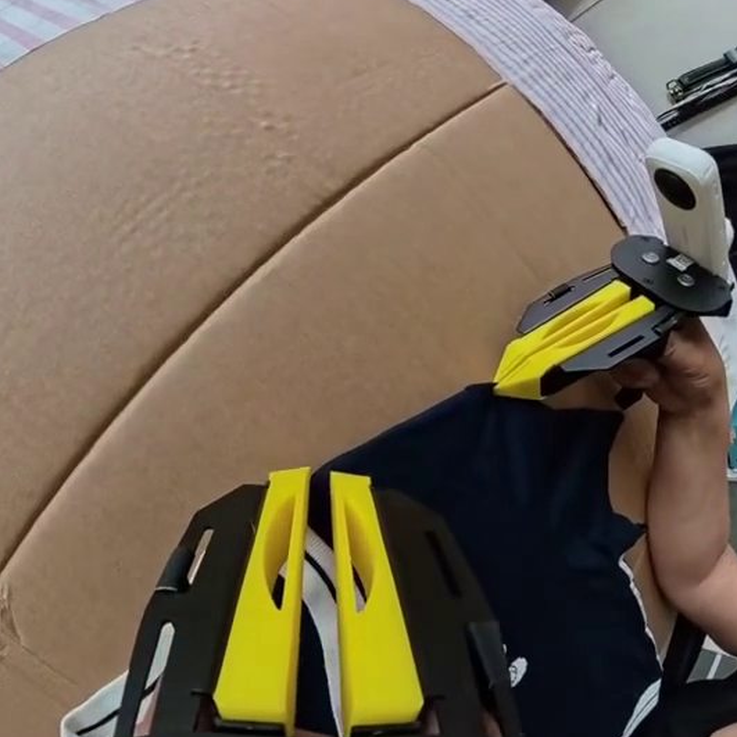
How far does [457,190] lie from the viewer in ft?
1.221

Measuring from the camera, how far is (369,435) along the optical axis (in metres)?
0.274

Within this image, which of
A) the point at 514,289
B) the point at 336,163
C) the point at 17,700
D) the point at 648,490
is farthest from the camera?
the point at 648,490

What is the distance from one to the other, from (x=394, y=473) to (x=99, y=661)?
24.1cm

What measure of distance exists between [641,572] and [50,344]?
70.7cm

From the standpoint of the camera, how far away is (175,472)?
0.690ft

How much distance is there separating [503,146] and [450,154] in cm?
10.4

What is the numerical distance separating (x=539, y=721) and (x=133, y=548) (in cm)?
46.4

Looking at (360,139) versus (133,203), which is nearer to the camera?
(133,203)

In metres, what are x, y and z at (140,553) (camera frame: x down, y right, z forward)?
(0.106, -0.137, 0.189)

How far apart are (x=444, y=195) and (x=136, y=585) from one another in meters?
0.405

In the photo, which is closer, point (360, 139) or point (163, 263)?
point (163, 263)

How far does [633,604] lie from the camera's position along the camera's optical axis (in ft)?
1.310

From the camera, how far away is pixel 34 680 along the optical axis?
5.12 inches

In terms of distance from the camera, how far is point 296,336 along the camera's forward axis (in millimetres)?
265

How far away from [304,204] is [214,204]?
6.7 centimetres

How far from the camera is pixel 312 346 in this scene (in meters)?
0.269

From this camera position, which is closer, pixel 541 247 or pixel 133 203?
pixel 133 203

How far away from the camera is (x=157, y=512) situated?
0.200 meters

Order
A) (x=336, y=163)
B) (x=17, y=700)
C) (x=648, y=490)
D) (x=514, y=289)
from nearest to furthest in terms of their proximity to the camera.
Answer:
1. (x=17, y=700)
2. (x=336, y=163)
3. (x=514, y=289)
4. (x=648, y=490)

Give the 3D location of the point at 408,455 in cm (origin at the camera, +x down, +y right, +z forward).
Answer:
(6.1, 3.0, 27.4)

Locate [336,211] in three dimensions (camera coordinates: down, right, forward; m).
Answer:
(-0.124, -0.021, 0.301)

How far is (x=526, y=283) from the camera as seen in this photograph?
1.276 ft
